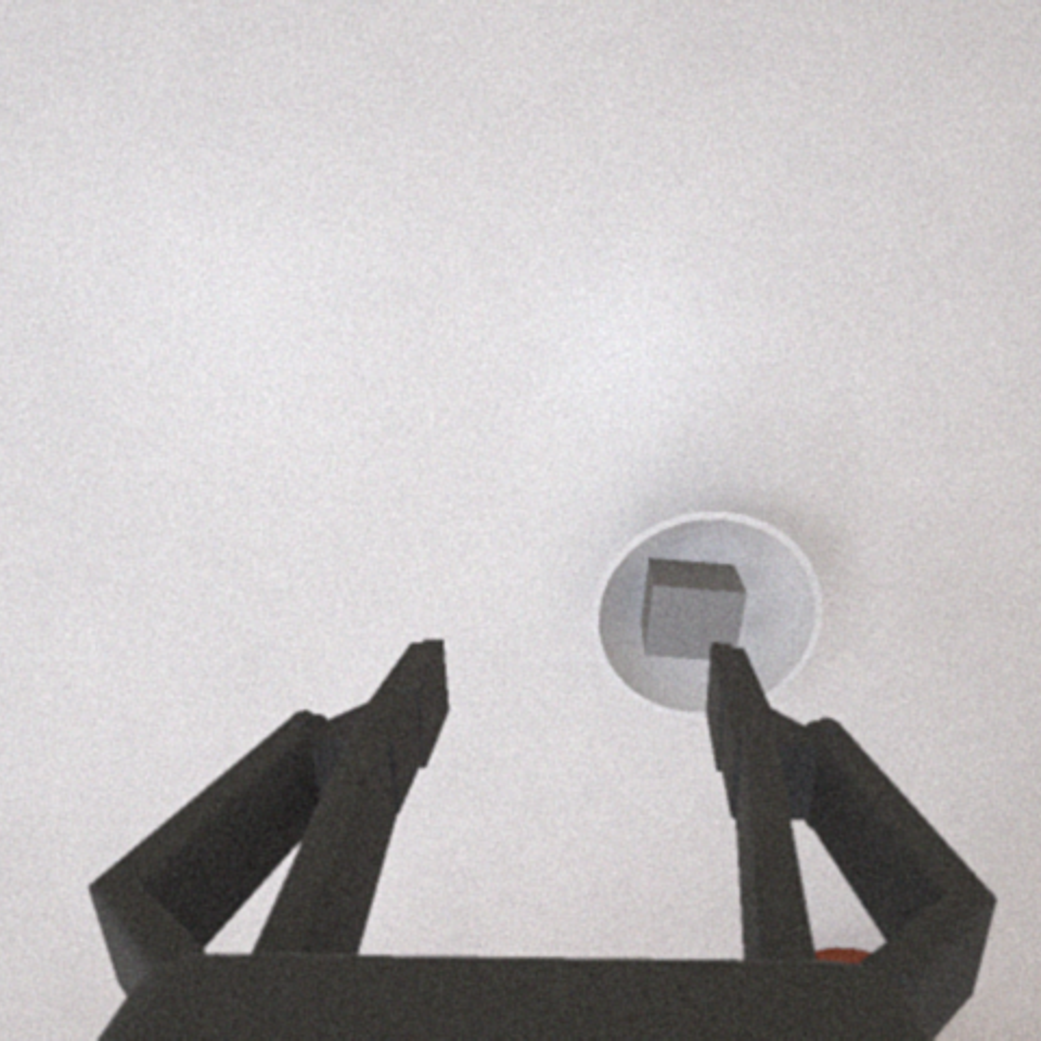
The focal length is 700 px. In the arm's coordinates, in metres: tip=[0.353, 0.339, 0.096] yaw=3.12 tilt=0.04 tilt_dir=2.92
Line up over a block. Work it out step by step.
Block: pixel (690, 608)
Going straight down, the gripper lands at: (585, 528)
Gap right in the image ≈ 0.041 m
Gap up in the image ≈ -0.019 m
Image right, in the arm's axes = (cos(yaw), sin(yaw)) = (cos(3.12), sin(3.12)) = (-1.000, 0.022)
Image up, in the arm's axes = (-sin(yaw), cos(yaw)) = (-0.022, -1.000)
Move = gap right × image right + gap up × image up = 0.041 × (-1.000, 0.022) + (-0.019) × (-0.022, -1.000) = (-0.041, 0.020) m
New position = tip + move = (0.353, 0.339) + (-0.041, 0.020) = (0.312, 0.359) m
Distance to move = √((-0.041)² + 0.020²) = 0.046 m
Lined up already (within 0.02 m)? 0.046 ≥ 0.02, so no
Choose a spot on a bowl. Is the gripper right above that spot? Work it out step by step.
Bowl: pixel (766, 623)
Going straight down, the gripper lands at: (585, 528)
Gap right in the image ≈ 0.078 m
Gap up in the image ≈ -0.040 m
Image right, in the arm's axes = (cos(yaw), sin(yaw)) = (cos(3.12), sin(3.12)) = (-1.000, 0.022)
Image up, in the arm's axes = (-sin(yaw), cos(yaw)) = (-0.022, -1.000)
Move = gap right × image right + gap up × image up = 0.078 × (-1.000, 0.022) + (-0.040) × (-0.022, -1.000) = (-0.077, 0.042) m
New position = tip + move = (0.353, 0.339) + (-0.077, 0.042) = (0.276, 0.381) m
Distance to move = √((-0.077)² + 0.042²) = 0.088 m
Lined up (within 0.02 m)? 0.088 ≥ 0.02, so no
